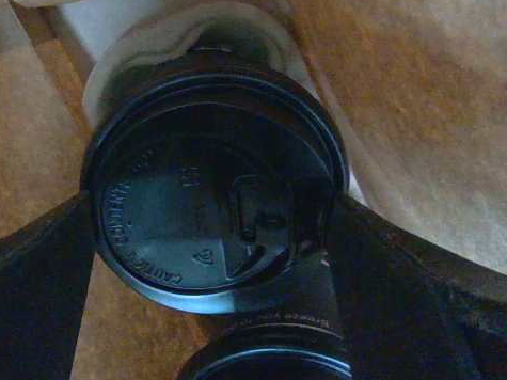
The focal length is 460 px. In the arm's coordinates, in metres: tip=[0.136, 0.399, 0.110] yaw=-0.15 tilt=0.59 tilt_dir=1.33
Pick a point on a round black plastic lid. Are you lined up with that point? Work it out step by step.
Round black plastic lid: at (215, 188)
Where the gripper would land: (209, 201)
Offset right in the picture ~ 0.001 m
Offset up in the picture ~ 0.008 m
Picture right, in the arm's axes = (cos(yaw), sin(yaw)) = (cos(-0.15), sin(-0.15)) = (0.989, -0.149)
Picture up, in the arm's axes = (-sin(yaw), cos(yaw)) = (0.149, 0.989)
Move = offset right * picture right + offset up * picture up = 0.001 * (0.989, -0.149) + 0.008 * (0.149, 0.989) = (0.002, 0.008) m
Target = tip + move = (0.136, 0.399) + (0.002, 0.008) = (0.138, 0.407) m
Distance to move = sqrt(0.002**2 + 0.008**2) = 0.008 m
Lined up (within 0.02 m)? 0.008 < 0.02, so yes
